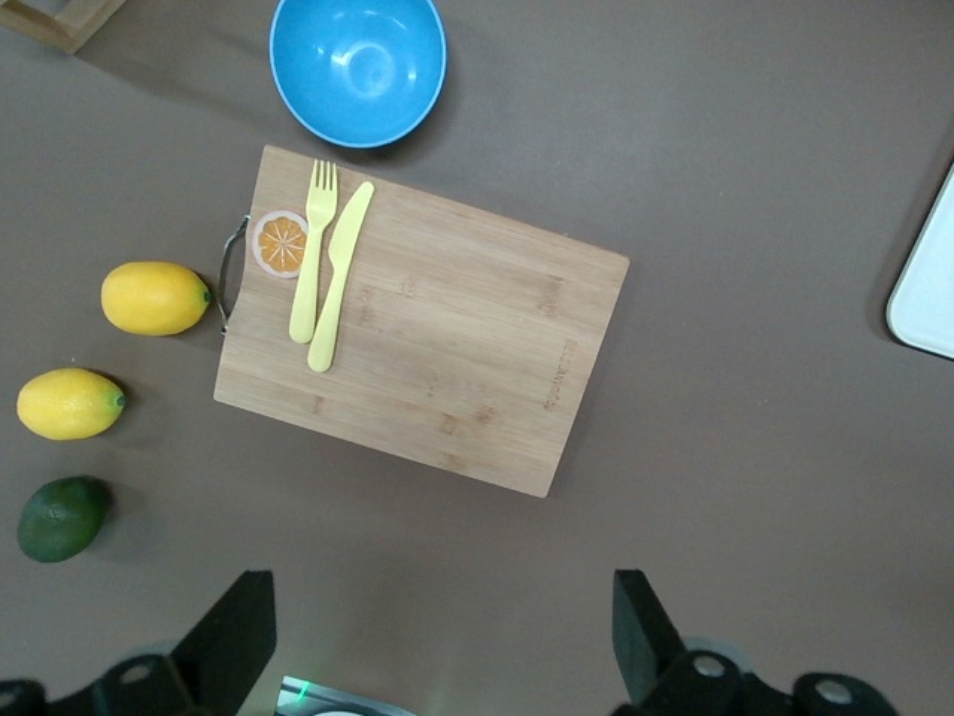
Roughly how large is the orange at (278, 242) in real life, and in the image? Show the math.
Physical size: about 5.6 cm
Edges: (273, 274), (283, 211)
Apparent size = sqrt((283 - 273)^2 + (274 - 211)^2) = 64 px
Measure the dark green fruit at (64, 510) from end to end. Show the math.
Physical size: about 8.1 cm
Edges: (44, 562), (78, 476)
Apparent size = sqrt((78 - 44)^2 + (562 - 476)^2) = 92 px
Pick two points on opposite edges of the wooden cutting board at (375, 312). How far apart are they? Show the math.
Physical size: about 32.2 cm
Edges: (244, 272), (587, 378)
Apparent size = sqrt((587 - 244)^2 + (378 - 272)^2) = 359 px
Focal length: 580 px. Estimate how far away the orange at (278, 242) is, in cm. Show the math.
Depth = focal length * physical size / apparent size = 580 * 5.6 / 64 = 50.8 cm
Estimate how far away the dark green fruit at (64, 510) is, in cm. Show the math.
Depth = focal length * physical size / apparent size = 580 * 8.1 / 92 = 51.1 cm
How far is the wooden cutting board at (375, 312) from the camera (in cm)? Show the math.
Depth = focal length * physical size / apparent size = 580 * 32.2 / 359 = 52.0 cm
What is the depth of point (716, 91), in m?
0.485
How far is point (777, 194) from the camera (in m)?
0.501
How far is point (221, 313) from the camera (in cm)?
53.0
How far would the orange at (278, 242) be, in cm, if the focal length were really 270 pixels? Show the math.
Depth = focal length * physical size / apparent size = 270 * 5.6 / 64 = 23.6 cm
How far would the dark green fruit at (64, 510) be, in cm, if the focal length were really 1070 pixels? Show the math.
Depth = focal length * physical size / apparent size = 1070 * 8.1 / 92 = 94.2 cm
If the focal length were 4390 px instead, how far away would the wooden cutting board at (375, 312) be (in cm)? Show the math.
Depth = focal length * physical size / apparent size = 4390 * 32.2 / 359 = 393.8 cm
